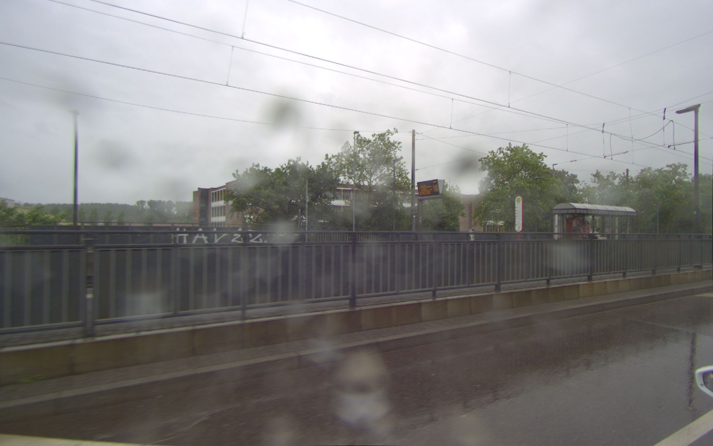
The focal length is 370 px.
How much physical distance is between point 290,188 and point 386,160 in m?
9.24

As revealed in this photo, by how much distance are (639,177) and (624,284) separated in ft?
226

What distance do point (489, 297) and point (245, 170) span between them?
31.0 metres

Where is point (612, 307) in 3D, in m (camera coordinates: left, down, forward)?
(-4.77, 1.48, 6.87)

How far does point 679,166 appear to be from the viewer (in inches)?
2690

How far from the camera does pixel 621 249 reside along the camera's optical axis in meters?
8.48

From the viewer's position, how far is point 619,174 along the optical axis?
67.0 meters

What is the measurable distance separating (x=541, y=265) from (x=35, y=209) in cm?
3609

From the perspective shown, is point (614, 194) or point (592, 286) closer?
point (592, 286)

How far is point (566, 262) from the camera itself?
24.3 feet

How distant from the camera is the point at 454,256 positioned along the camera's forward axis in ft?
19.0

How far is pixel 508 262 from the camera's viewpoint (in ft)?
21.2

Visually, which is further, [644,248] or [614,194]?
[614,194]

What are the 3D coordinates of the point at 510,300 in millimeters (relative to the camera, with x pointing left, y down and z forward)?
(-2580, 1229, 6249)

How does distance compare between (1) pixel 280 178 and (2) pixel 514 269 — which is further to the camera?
(1) pixel 280 178

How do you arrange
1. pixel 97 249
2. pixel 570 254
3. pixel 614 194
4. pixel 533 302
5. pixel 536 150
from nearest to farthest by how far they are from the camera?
pixel 533 302 → pixel 570 254 → pixel 97 249 → pixel 536 150 → pixel 614 194

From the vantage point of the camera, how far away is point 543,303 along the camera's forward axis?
6.37 meters

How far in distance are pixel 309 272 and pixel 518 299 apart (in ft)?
12.8

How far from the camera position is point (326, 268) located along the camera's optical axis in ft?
15.5

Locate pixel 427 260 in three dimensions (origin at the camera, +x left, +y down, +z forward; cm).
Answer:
(-102, 50, 548)

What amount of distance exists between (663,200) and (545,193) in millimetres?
36355

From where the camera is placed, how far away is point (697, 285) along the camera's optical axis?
919cm

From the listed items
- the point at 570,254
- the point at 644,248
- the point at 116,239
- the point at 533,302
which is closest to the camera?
the point at 533,302
